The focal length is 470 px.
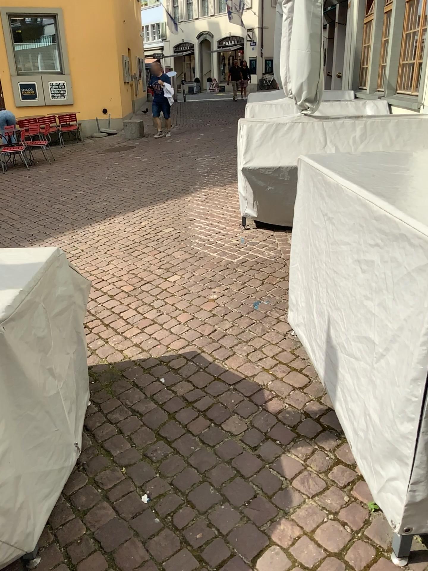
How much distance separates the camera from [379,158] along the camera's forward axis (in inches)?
85.4

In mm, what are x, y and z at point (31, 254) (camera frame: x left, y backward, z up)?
(721, -1879, 99)

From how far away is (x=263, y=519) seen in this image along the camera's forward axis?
1.63 meters

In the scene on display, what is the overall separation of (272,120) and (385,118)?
3.24 feet

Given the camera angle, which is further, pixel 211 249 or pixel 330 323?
pixel 211 249

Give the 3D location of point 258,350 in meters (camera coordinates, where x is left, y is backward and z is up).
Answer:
(-0.25, -2.58, -0.39)

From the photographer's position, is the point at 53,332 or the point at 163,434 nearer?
the point at 53,332

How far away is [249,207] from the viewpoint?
4.30 metres

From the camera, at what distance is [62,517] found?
5.66 feet

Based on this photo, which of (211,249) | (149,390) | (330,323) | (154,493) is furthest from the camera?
(211,249)

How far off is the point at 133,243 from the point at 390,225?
10.9ft

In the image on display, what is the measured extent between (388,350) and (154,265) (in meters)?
2.69

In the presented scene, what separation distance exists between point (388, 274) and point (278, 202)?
111 inches

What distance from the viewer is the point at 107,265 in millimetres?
4012

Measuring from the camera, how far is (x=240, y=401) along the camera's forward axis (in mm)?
2221

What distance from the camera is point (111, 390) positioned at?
2.40 meters

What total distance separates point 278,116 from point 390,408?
130 inches

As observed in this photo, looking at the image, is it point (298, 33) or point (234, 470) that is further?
point (298, 33)

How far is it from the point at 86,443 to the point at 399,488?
50.3 inches

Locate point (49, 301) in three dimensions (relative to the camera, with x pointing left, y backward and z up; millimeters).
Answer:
(580, -1676, -77)

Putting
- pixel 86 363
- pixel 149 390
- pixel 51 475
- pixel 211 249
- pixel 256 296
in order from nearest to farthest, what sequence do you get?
pixel 51 475 → pixel 149 390 → pixel 86 363 → pixel 256 296 → pixel 211 249

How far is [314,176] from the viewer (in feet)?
6.91

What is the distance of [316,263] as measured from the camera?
212cm
